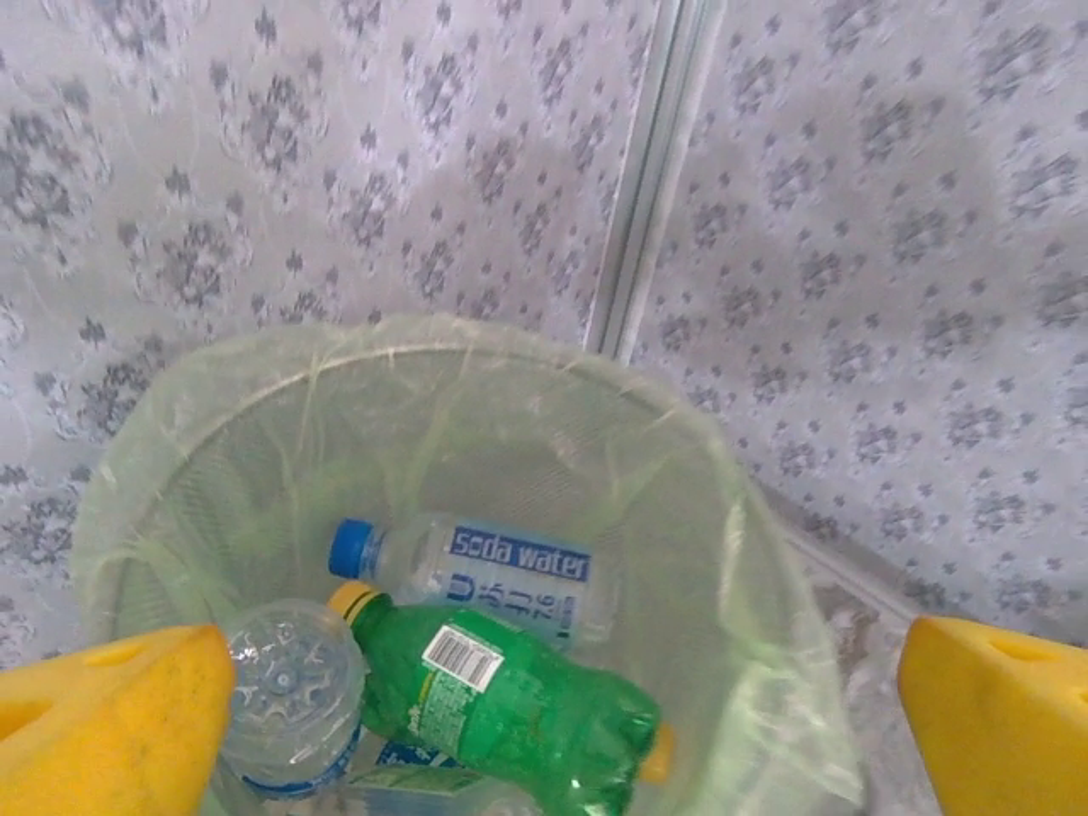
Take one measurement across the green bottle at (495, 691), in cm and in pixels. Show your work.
Real size ~ 5.9 cm
Opposite edges: (462, 763), (524, 631)
Size in the image = sqrt((524 - 462)**2 + (763 - 631)**2) = 146 px
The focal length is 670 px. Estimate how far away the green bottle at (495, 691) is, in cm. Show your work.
Distance from the camera = focal length * real size / size in the image = 670 * 5.9 / 146 = 27.1 cm
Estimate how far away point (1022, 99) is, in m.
0.453
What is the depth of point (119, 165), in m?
0.304
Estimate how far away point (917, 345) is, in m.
0.572
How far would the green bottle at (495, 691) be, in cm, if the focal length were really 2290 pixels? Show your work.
Distance from the camera = focal length * real size / size in the image = 2290 * 5.9 / 146 = 92.5 cm
